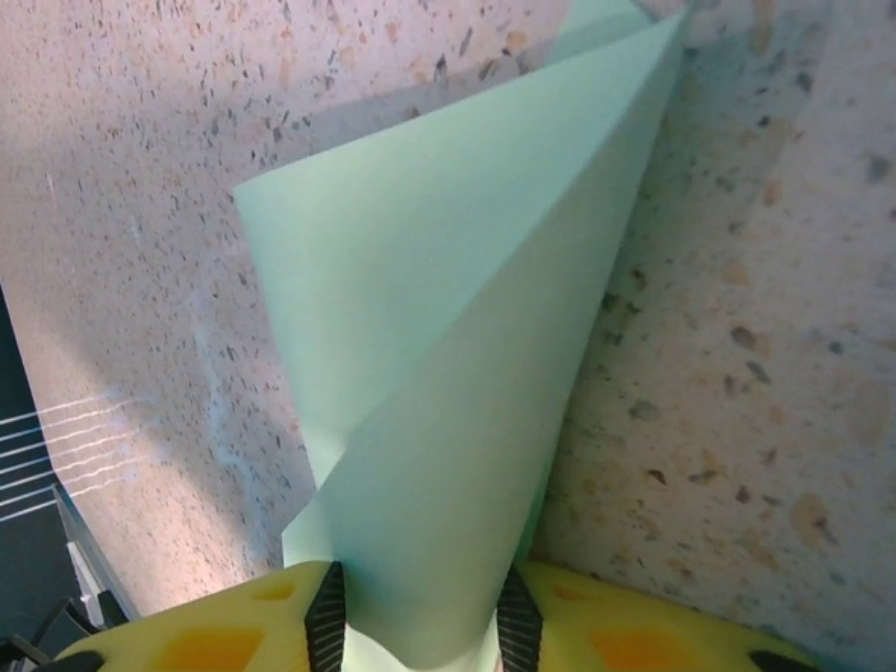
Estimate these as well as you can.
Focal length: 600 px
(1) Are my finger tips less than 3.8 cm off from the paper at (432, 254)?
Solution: Nope
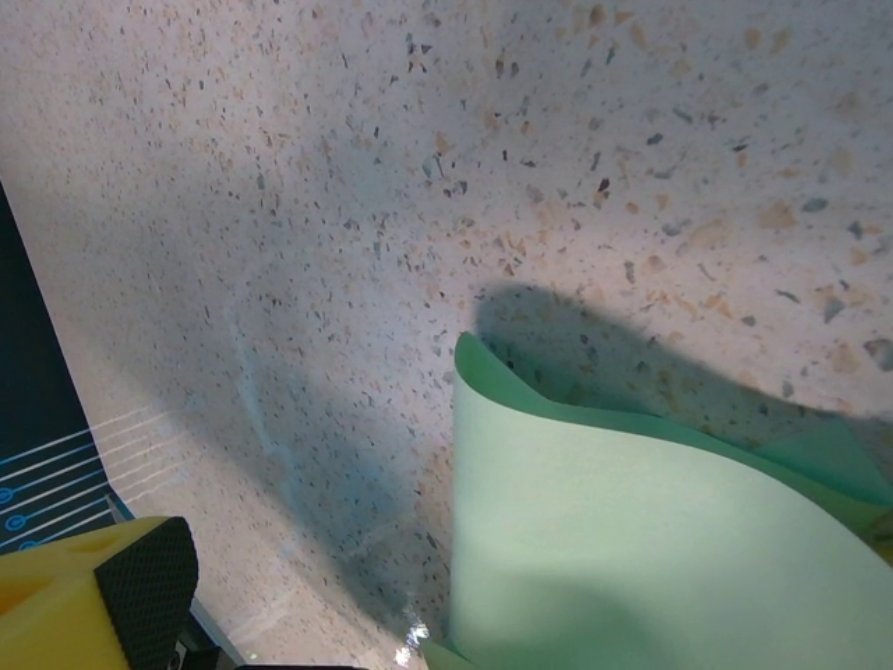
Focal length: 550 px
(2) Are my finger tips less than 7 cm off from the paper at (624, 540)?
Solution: Yep
